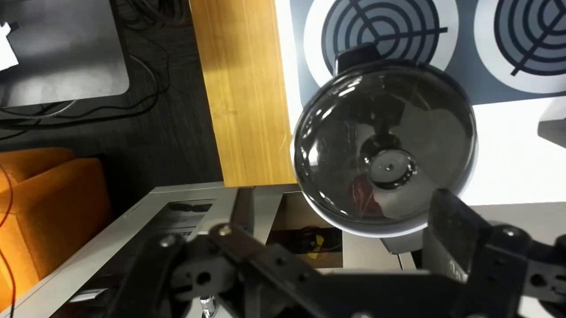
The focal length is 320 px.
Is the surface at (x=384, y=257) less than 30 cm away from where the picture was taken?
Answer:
no
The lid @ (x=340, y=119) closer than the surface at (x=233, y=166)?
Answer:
yes
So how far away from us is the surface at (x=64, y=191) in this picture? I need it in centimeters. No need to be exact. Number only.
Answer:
94
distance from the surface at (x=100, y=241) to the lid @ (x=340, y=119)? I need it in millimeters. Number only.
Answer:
991
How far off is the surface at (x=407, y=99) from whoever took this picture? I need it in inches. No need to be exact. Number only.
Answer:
8
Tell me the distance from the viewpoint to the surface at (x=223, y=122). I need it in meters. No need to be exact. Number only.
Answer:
0.84
